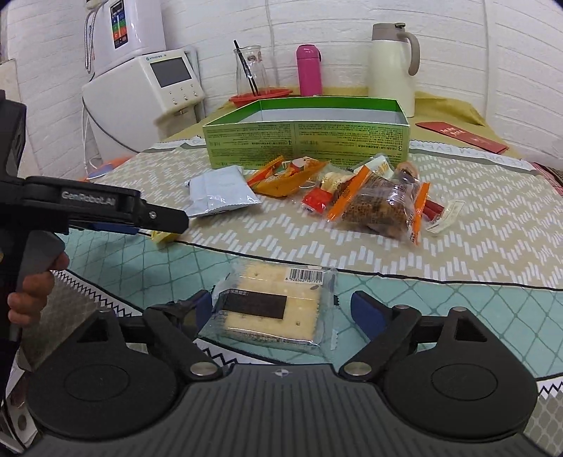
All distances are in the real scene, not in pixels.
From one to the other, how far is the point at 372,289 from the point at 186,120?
2.919ft

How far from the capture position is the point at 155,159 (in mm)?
495

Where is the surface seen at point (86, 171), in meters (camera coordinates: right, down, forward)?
(-0.851, -0.249, 0.887)

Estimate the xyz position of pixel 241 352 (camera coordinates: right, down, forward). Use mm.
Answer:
(-25, 75, 146)

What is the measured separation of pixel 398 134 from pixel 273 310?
0.24 m

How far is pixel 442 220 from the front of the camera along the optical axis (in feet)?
0.73

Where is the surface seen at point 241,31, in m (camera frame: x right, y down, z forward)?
(-0.133, -0.649, 0.675)

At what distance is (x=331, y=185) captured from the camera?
0.25 m

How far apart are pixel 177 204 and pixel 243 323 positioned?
8.18 inches

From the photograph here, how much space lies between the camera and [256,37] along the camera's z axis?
67.9cm

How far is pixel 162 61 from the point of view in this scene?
0.66 m

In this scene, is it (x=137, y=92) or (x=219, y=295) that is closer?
(x=219, y=295)

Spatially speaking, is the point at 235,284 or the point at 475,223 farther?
the point at 475,223

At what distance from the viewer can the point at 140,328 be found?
3.06 inches

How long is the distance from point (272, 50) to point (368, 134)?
0.63 m

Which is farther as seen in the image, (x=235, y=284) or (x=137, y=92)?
(x=137, y=92)

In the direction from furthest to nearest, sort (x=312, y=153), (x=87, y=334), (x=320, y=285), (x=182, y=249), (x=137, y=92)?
(x=137, y=92) → (x=312, y=153) → (x=182, y=249) → (x=320, y=285) → (x=87, y=334)

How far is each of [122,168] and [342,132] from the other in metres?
0.46

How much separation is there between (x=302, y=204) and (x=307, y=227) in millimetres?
29

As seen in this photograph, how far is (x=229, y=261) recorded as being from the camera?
21.6 centimetres

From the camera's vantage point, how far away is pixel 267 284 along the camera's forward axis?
0.576 ft

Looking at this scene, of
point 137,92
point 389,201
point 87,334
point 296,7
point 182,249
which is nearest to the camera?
point 87,334

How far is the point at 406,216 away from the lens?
19.2 centimetres
